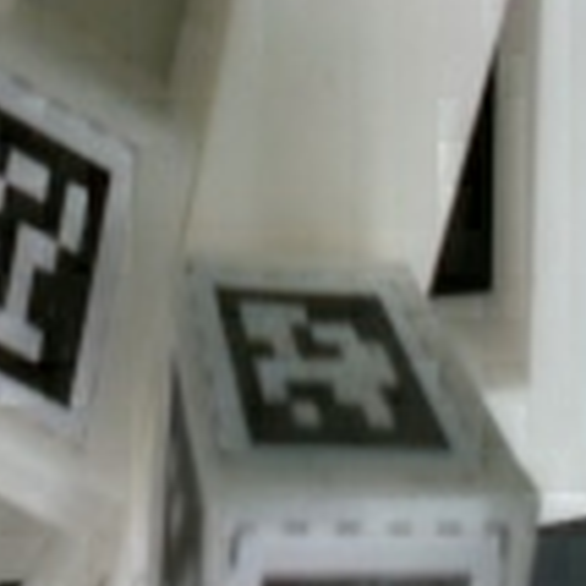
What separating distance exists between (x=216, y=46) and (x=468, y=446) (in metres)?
0.042

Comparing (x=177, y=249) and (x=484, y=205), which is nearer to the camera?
(x=177, y=249)

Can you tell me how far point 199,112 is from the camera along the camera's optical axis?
108 mm

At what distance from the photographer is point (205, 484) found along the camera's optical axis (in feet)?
0.257

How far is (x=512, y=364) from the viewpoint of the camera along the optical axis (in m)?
0.199

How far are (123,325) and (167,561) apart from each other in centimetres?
2.6

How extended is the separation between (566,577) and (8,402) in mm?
171

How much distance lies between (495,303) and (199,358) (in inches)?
5.39

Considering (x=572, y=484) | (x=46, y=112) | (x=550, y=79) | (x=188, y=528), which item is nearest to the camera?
(x=188, y=528)

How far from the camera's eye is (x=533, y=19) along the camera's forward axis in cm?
17.8

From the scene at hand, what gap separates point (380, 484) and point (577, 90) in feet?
0.373

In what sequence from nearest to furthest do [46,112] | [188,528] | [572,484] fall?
1. [188,528]
2. [46,112]
3. [572,484]

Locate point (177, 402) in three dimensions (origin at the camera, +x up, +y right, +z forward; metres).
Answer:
(-0.006, -0.012, 0.090)

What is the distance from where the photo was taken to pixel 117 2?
0.188 meters

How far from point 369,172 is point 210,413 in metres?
0.033

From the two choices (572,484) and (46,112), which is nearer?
(46,112)

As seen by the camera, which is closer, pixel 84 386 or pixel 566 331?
pixel 84 386

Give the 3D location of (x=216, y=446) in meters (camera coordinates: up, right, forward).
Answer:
(-0.008, -0.007, 0.081)

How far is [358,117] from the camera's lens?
0.350 ft

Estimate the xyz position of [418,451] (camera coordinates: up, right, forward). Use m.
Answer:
(-0.009, 0.012, 0.086)

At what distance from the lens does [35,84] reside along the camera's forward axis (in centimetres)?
10.4

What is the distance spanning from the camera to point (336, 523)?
0.261ft

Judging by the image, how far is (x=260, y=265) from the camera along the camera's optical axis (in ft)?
0.345
